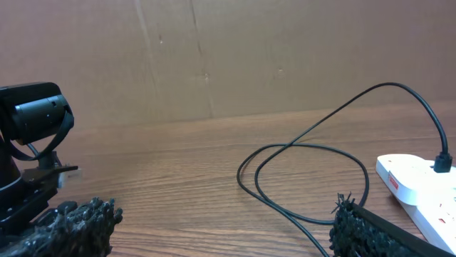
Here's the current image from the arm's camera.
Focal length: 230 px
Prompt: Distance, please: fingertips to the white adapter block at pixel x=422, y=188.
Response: About 27.4 cm

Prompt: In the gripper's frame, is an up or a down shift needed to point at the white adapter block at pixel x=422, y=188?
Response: Down

